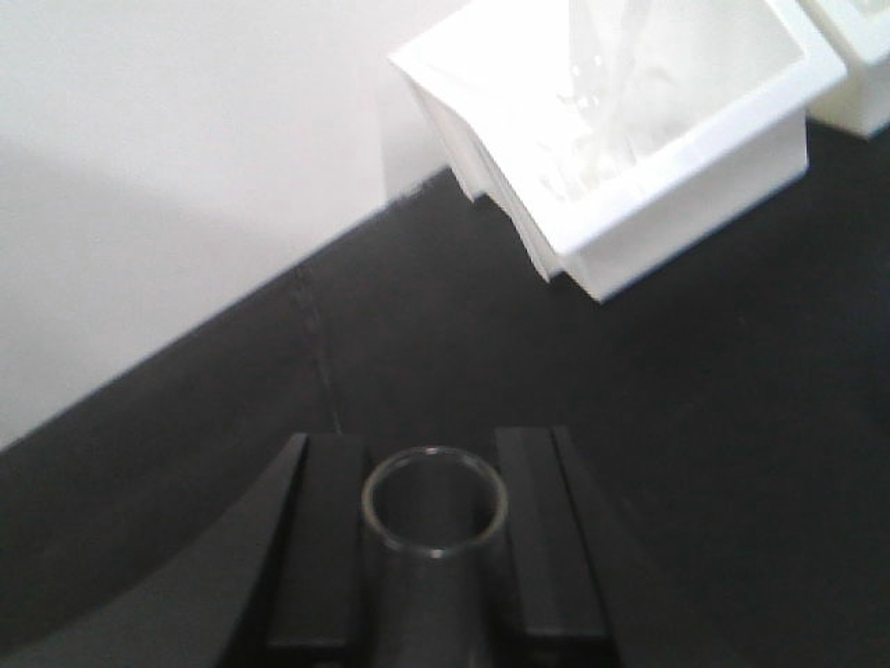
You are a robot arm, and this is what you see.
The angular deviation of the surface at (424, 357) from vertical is 90 deg.
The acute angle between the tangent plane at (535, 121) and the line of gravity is 19 deg.
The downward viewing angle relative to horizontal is 34 deg.
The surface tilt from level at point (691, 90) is 70 deg.
